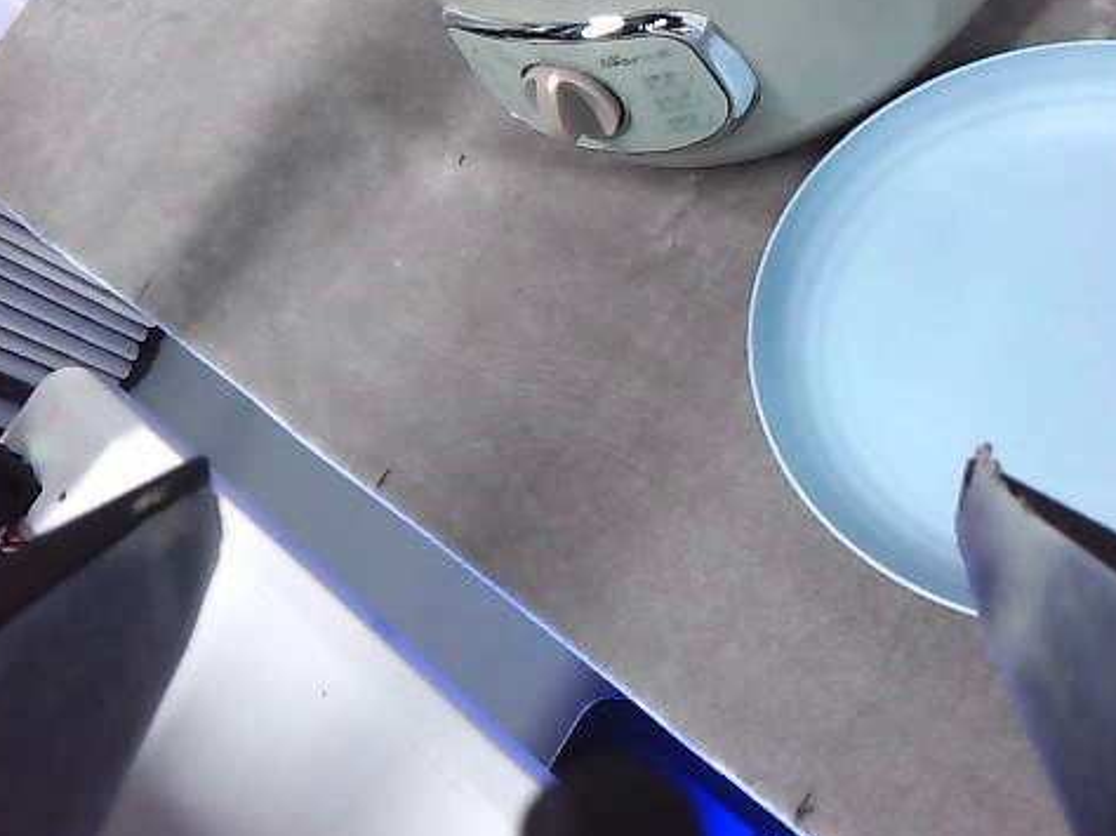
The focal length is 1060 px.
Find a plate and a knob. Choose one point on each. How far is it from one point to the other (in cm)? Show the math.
Plate: at (1058, 260), depth: about 36.5 cm
Knob: at (570, 102), depth: about 38.1 cm
Gap in the image plane: about 17.7 cm
Depth gap = 38.1 - 36.5 = 1.6 cm
Total distance = sqrt(gap in the image plane^2 + depth gap^2) = sqrt(17.7^2 + 1.6^2) = 17.8 cm
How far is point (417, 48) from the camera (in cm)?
57.5
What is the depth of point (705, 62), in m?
0.36
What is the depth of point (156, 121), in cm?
65.9
